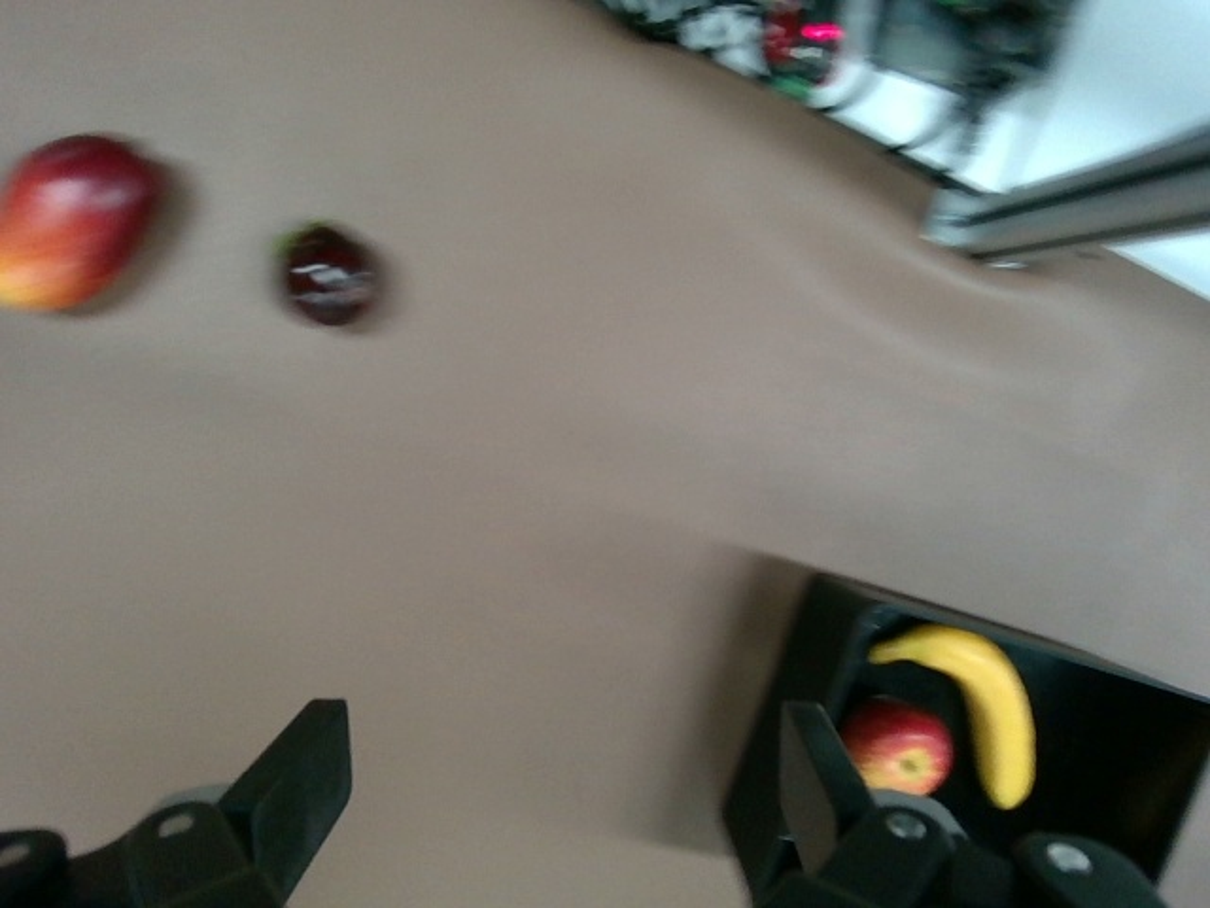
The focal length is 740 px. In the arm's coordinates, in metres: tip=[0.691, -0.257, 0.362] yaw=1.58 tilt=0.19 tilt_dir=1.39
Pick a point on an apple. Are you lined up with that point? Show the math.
Apple: at (82, 197)
Spot straight below the gripper: (500, 489)
Error right in the picture ≈ -0.226 m
Error up in the picture ≈ 0.183 m
Picture right, in the arm's axes = (cos(yaw), sin(yaw)) = (cos(1.58), sin(1.58)) = (-0.009, 1.000)
Picture up, in the arm's axes = (-sin(yaw), cos(yaw)) = (-1.000, -0.009)
Move = error right × picture right + error up × picture up = -0.226 × (-0.009, 1.000) + 0.183 × (-1.000, -0.009) = (-0.181, -0.228) m
Target = tip + move = (0.691, -0.257) + (-0.181, -0.228) = (0.510, -0.485) m
Distance to move = √((-0.181)² + (-0.228)²) = 0.291 m
Lined up (within 0.02 m)? 0.291 ≥ 0.02, so no
